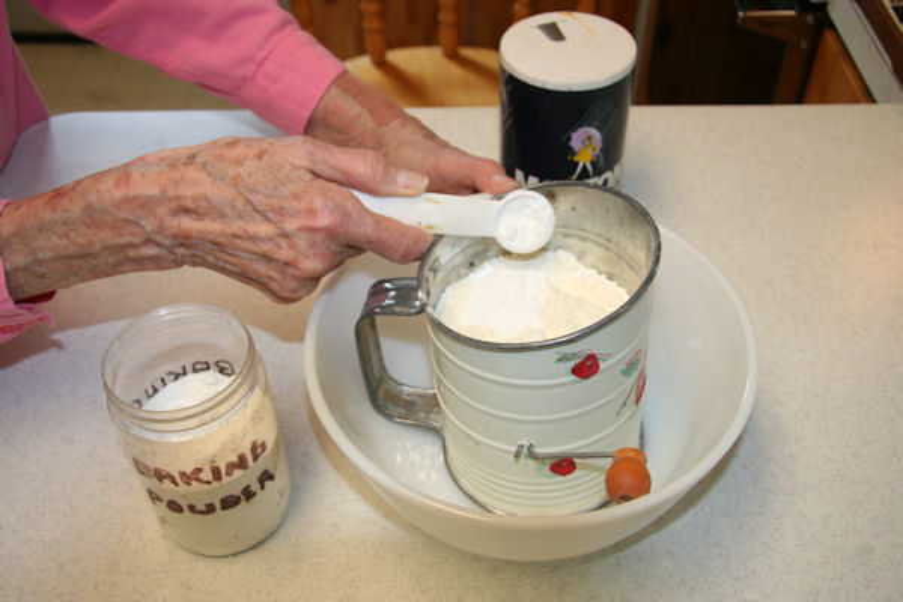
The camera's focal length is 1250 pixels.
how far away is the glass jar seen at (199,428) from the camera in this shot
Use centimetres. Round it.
approximately 64 centimetres

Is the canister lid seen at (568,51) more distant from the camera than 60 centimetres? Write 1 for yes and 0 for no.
1

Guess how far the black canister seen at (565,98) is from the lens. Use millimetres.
approximately 744 millimetres

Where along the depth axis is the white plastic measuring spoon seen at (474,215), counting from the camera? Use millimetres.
approximately 668 millimetres

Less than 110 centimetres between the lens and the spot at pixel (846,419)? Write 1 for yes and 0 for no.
1

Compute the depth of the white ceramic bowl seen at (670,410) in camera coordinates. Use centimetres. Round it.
approximately 73 centimetres

